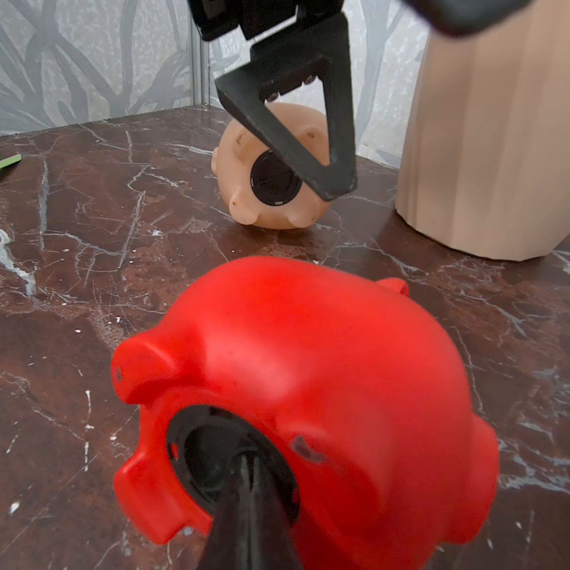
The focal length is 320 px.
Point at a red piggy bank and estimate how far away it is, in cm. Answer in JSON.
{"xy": [295, 353], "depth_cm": 7.8}
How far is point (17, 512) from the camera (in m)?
0.139
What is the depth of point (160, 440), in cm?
9.2
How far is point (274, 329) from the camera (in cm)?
8.2
